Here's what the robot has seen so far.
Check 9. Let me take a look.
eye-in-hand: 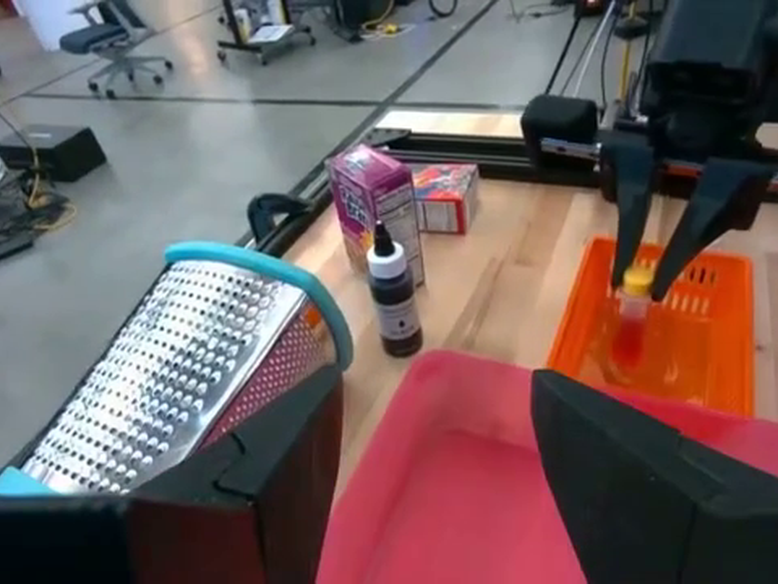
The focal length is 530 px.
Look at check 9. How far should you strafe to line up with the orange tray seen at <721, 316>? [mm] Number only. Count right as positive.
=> +233
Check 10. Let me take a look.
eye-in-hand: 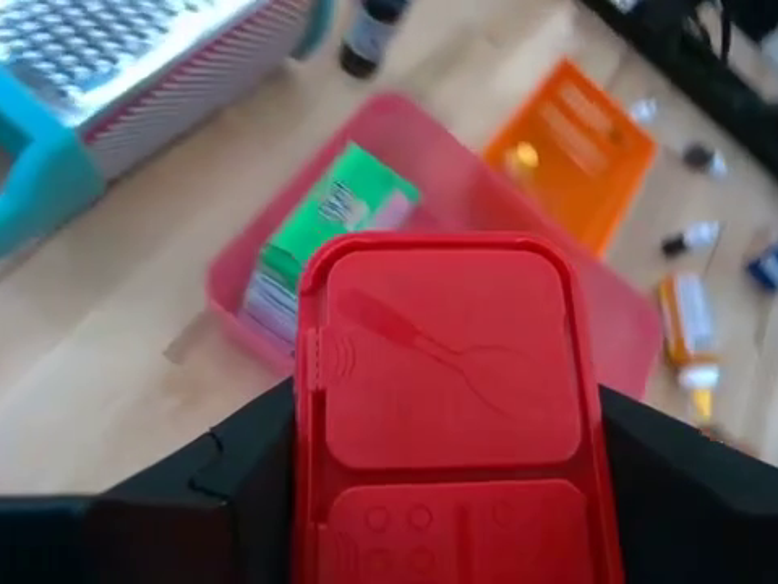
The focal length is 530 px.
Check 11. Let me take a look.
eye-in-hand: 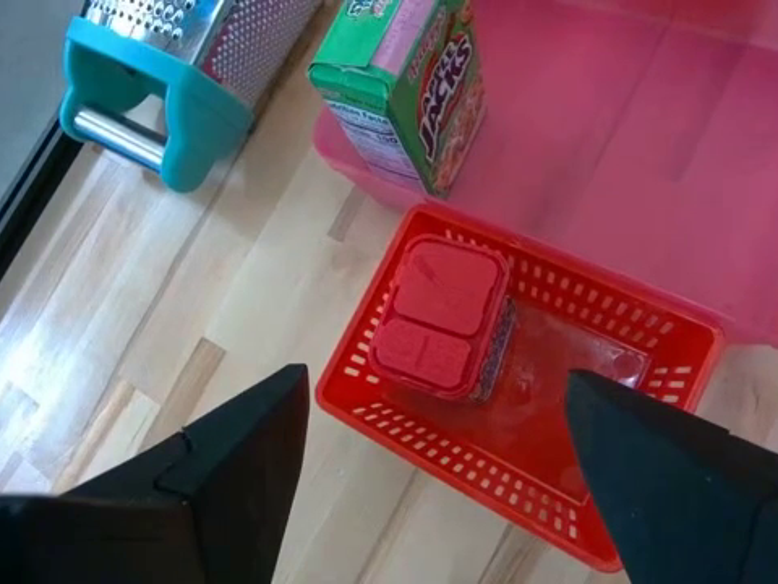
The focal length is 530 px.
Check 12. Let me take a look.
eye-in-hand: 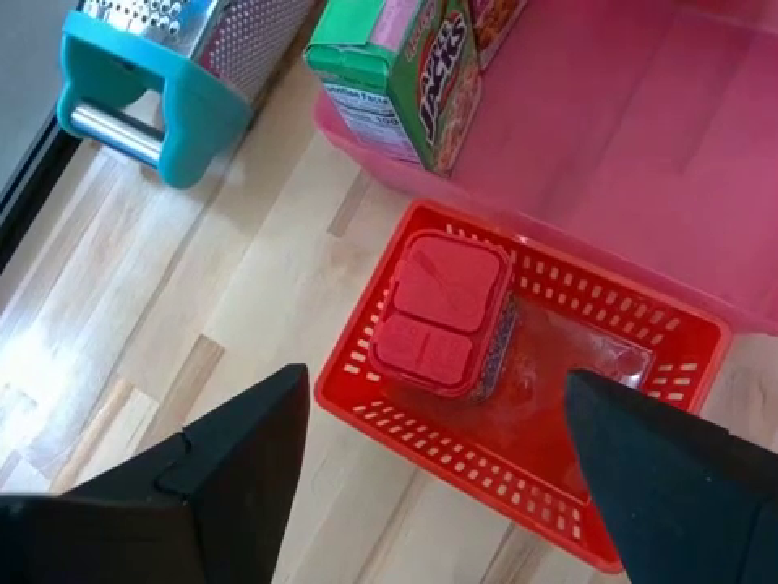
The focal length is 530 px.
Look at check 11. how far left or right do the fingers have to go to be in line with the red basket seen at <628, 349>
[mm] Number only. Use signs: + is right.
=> +113
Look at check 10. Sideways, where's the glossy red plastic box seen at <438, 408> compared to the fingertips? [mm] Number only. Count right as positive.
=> -3
